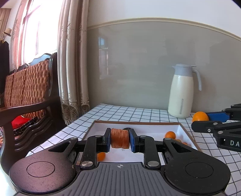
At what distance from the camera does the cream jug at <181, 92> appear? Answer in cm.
49.1 cm.

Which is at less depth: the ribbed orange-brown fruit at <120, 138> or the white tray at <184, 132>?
The ribbed orange-brown fruit.

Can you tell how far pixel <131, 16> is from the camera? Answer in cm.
55.8 cm.

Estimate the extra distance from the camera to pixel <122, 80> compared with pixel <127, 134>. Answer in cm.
56.8 cm.

